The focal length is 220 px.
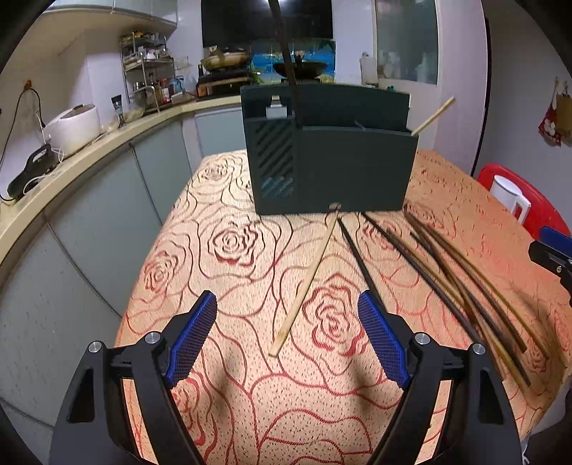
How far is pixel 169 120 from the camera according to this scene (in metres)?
0.83

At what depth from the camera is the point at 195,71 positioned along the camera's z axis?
1.14m

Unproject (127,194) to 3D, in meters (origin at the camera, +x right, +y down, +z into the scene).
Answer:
(-0.532, -0.143, 0.593)

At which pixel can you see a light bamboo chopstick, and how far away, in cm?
(307, 283), 20.2 cm

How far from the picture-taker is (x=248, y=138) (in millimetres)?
221

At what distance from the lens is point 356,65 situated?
116.8 cm

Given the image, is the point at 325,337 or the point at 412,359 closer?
the point at 412,359

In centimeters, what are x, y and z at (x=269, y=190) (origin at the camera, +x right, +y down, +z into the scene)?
(-1.9, -5.7, 26.5)

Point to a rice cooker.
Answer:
(73, 127)

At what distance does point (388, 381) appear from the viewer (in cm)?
12.5

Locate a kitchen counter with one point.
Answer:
(89, 157)

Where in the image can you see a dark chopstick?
[284,47]

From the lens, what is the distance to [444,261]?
8.01 inches

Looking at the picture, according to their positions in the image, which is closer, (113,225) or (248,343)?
(248,343)

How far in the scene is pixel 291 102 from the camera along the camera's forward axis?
0.636 ft

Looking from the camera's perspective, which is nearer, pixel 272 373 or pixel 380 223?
pixel 272 373

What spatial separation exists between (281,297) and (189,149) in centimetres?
114.0

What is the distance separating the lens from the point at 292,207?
0.28m

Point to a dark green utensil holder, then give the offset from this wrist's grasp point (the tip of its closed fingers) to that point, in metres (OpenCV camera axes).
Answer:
(333,161), offset (0.055, -0.121, 0.108)

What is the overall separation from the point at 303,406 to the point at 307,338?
0.181ft

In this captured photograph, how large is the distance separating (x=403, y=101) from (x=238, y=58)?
1135 millimetres

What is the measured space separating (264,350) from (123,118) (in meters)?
1.25
